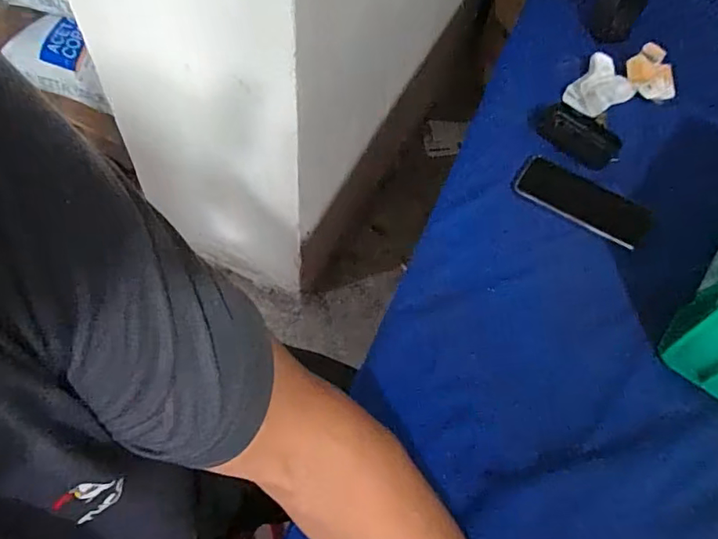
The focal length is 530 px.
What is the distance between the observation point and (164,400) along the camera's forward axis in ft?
0.726

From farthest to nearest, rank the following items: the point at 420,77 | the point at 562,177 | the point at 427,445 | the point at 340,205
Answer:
1. the point at 420,77
2. the point at 340,205
3. the point at 562,177
4. the point at 427,445

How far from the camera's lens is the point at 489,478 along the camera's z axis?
1.516 feet

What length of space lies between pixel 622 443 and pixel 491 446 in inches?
5.04

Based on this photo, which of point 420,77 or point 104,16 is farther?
point 420,77

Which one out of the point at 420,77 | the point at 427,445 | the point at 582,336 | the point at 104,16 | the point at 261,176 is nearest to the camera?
the point at 427,445

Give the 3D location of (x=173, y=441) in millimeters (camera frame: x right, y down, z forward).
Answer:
(-85, 79, 240)

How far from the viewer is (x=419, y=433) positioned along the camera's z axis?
47.6cm

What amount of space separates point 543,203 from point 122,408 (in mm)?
564

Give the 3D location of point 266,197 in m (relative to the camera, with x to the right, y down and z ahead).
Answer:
(-0.197, -0.155, 1.120)

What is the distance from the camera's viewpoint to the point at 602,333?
564 millimetres

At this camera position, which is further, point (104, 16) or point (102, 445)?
point (104, 16)

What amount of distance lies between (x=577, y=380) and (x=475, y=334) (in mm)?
110

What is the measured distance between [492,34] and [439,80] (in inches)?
7.73

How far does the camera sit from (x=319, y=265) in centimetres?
143.8

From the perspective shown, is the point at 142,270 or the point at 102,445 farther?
the point at 102,445

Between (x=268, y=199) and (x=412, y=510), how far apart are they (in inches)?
34.86

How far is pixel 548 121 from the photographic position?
0.733 meters

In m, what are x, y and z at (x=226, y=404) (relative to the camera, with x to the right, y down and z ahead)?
(-0.062, 0.064, 0.247)

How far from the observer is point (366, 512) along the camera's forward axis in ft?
1.021

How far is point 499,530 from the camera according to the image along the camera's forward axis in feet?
1.441

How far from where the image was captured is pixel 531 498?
45.7cm

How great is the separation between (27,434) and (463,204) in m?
0.544
